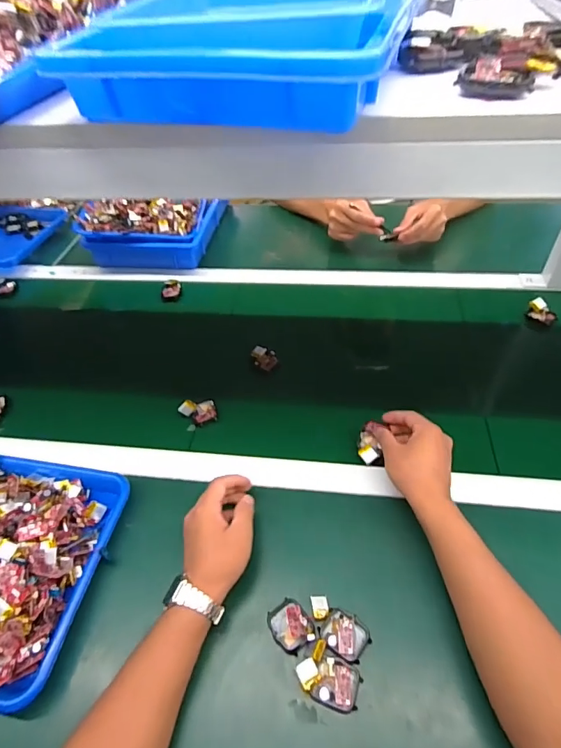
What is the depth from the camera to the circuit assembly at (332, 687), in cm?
42.7
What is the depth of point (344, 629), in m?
0.453
